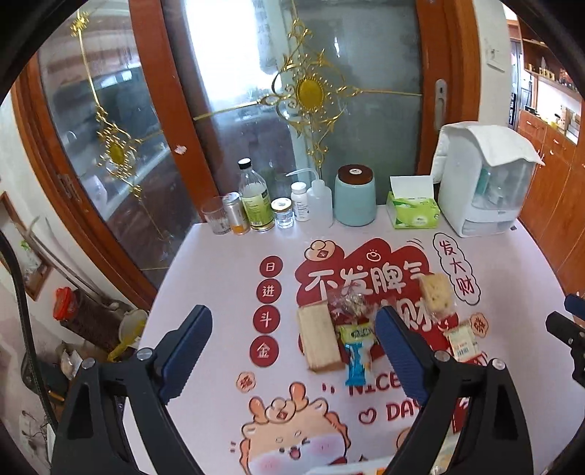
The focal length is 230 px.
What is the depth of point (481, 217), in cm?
39.4
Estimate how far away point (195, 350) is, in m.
0.087
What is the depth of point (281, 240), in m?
0.567
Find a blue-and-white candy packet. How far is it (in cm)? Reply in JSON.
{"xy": [357, 359], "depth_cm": 31.4}
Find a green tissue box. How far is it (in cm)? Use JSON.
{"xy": [413, 210], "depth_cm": 49.0}
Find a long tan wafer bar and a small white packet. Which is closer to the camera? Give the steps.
Long tan wafer bar: at (320, 338), depth ≈ 35.3 cm
Small white packet: at (464, 342), depth ≈ 29.0 cm
Depths: 29.0 < 35.3
Closer to the camera: small white packet
